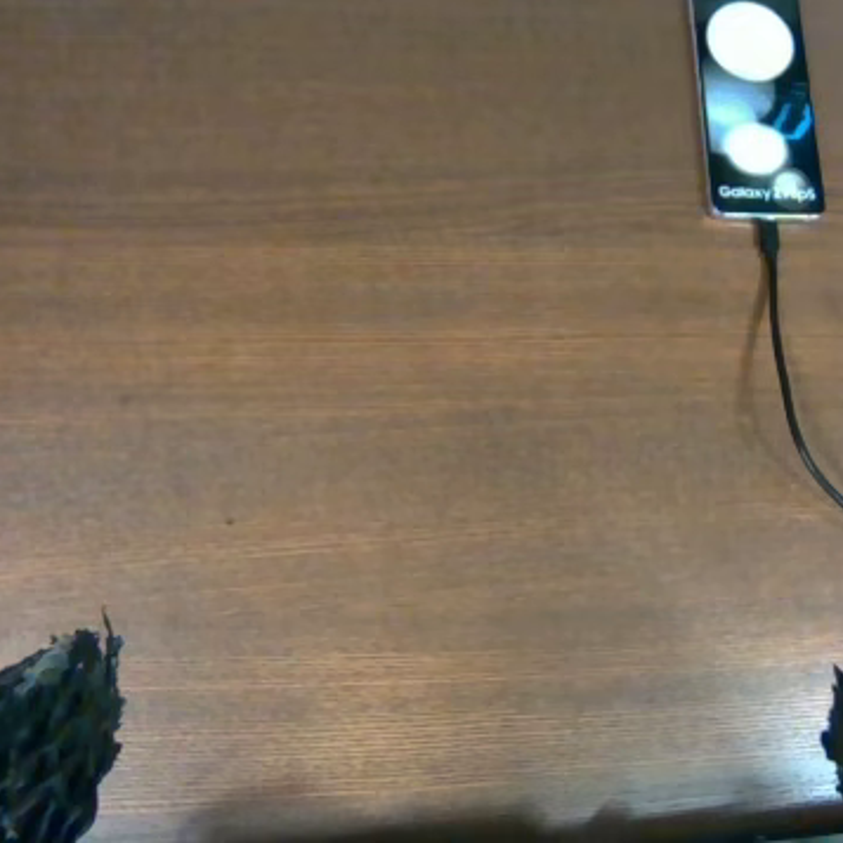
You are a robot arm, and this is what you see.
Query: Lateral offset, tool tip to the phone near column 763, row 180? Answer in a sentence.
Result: Seen from the wrist camera, the phone is offset from the fingertips by 16.2 cm right.
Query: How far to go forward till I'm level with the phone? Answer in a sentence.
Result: Moving straight along its axis, the tool tip reaches the level of the phone after 39.9 cm.
